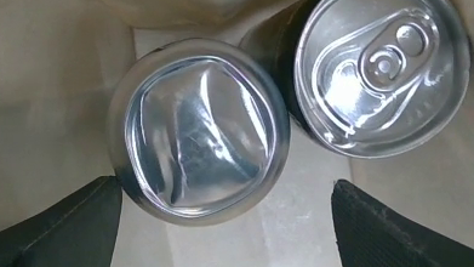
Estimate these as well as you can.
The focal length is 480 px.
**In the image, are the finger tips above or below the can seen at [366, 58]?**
Below.

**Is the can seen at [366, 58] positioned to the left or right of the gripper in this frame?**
Right.

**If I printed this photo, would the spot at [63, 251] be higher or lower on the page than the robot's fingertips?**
Lower.

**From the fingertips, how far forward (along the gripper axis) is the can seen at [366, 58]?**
Roughly 0.021 m.

